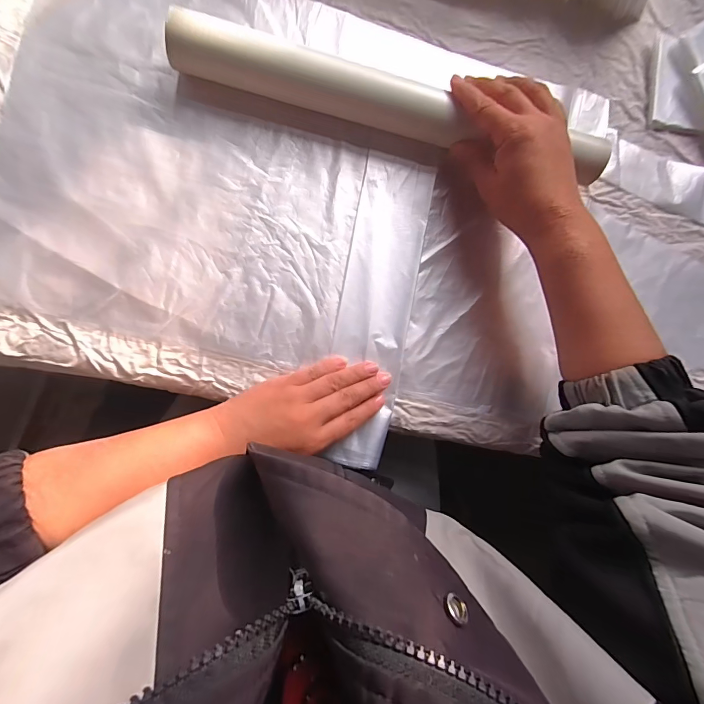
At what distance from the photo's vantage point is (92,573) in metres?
0.17

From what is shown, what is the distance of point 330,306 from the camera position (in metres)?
0.33

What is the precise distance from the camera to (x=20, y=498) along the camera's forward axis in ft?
0.72

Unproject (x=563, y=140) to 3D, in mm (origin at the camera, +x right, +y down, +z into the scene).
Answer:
(159, -159, 287)

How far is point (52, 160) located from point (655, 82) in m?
0.54

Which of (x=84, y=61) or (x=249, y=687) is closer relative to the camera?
(x=249, y=687)

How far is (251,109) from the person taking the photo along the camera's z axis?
1.040 ft

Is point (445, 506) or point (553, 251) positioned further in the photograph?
point (445, 506)

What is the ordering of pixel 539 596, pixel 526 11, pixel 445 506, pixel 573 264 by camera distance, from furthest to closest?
pixel 445 506, pixel 526 11, pixel 573 264, pixel 539 596

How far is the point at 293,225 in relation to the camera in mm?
322

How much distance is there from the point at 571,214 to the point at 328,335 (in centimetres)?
20.2

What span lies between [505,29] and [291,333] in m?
0.34

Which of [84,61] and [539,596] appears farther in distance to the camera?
[84,61]

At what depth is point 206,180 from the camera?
31.2 cm

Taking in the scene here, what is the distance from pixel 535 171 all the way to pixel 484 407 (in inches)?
7.64

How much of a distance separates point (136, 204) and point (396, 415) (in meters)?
0.27

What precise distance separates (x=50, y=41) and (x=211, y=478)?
351 millimetres

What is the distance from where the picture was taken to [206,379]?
31.5cm

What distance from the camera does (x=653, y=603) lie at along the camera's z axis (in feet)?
0.60

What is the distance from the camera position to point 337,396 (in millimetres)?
303

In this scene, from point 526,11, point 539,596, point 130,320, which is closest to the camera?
point 539,596

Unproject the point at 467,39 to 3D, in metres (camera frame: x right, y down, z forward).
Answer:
(0.104, -0.282, 0.346)

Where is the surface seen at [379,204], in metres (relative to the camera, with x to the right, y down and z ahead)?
(0.024, -0.128, 0.334)
